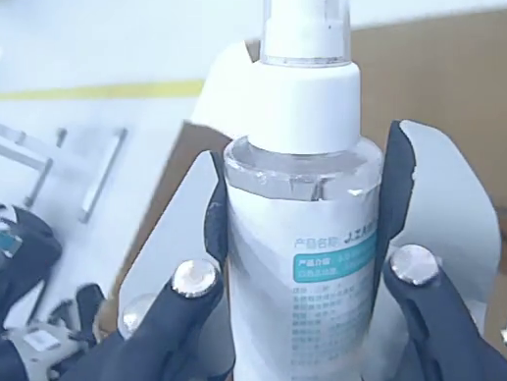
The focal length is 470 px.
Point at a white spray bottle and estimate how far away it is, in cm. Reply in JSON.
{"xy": [303, 176], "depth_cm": 10.3}
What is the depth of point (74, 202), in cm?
228.5
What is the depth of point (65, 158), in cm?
226.2
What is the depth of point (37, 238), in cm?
203.6
